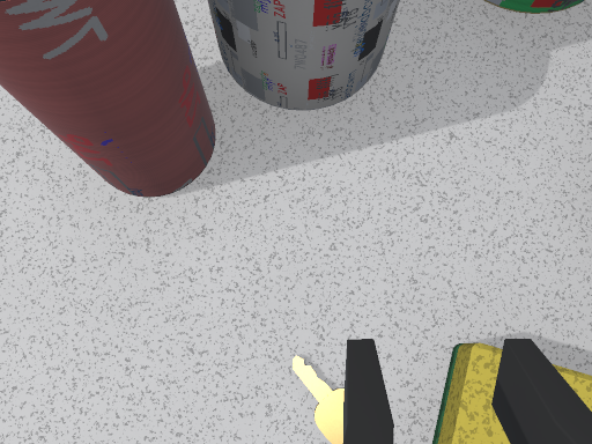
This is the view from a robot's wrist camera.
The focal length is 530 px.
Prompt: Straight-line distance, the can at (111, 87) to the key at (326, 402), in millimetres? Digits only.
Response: 135

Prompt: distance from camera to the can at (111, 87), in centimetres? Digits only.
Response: 13.3

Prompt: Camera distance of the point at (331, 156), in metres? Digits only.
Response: 0.227

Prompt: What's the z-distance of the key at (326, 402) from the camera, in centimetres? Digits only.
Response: 20.0

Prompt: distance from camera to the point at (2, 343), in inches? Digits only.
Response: 8.2

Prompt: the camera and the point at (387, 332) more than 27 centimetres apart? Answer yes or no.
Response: no

